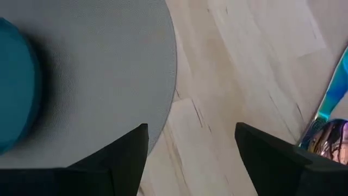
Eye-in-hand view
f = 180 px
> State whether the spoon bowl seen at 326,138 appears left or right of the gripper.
Going by the photo, right.
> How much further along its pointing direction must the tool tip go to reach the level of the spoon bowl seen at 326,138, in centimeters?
Estimated 4.2cm.
